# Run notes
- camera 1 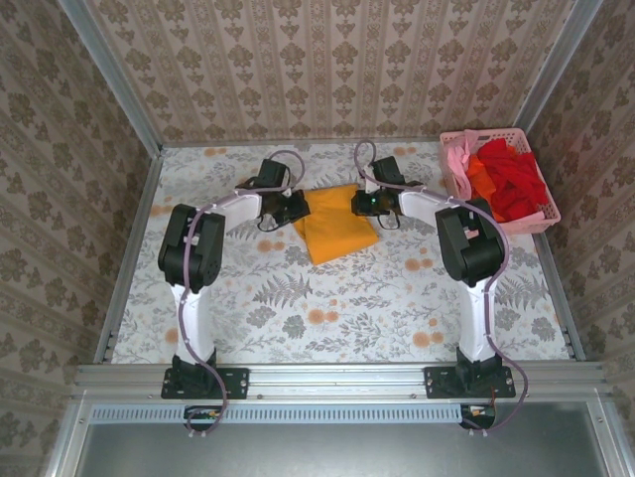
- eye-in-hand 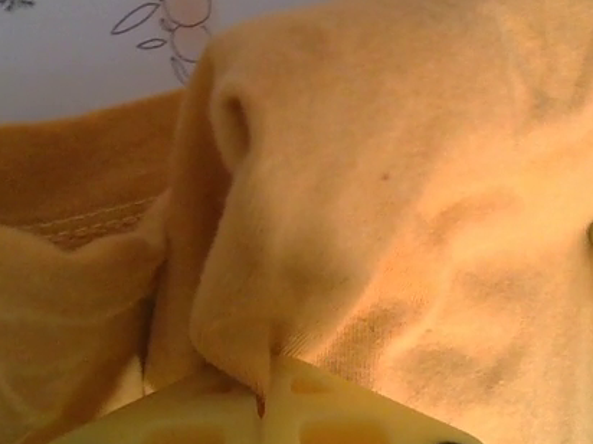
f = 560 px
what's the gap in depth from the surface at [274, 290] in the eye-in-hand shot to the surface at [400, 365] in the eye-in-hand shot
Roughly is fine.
31 mm
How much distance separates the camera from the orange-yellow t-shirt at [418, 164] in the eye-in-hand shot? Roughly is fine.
93 mm
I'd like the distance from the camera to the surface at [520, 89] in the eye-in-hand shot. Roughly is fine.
103 mm
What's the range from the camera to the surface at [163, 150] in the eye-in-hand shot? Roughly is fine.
101 mm
